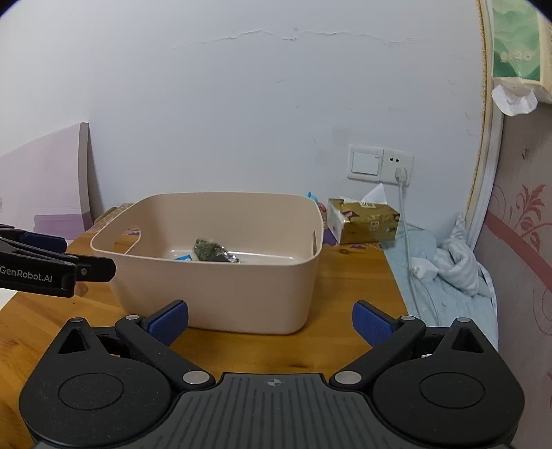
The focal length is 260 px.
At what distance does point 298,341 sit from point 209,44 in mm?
663

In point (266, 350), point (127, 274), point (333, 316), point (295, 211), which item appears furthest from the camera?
point (295, 211)

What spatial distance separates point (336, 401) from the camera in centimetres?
4.9

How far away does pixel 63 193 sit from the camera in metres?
0.625

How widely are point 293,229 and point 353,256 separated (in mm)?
132

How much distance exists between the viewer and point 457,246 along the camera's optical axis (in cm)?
50.5

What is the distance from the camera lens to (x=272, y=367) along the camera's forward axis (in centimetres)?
26.7

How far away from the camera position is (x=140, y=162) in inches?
25.82

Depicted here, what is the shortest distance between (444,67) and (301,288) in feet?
2.157

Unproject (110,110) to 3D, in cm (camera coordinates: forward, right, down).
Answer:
(57.6, -48.8, -39.6)

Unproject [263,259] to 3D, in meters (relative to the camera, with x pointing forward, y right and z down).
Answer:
(0.448, -0.020, 0.028)

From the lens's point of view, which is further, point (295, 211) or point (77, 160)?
point (77, 160)

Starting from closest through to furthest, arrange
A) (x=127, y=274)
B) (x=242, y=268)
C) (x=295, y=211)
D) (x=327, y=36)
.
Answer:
(x=242, y=268), (x=127, y=274), (x=295, y=211), (x=327, y=36)

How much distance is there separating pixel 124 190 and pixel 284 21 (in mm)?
671

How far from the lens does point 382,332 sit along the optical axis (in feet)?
0.335

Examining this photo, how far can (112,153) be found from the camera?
25.44 inches

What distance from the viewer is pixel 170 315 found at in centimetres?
10.8

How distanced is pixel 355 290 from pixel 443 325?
0.637ft

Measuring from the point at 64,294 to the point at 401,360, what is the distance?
0.585ft

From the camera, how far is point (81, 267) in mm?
142

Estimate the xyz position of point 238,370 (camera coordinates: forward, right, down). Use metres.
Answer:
(0.262, -0.041, 0.141)

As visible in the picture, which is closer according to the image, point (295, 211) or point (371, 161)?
point (295, 211)

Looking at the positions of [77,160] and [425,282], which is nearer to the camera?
[425,282]
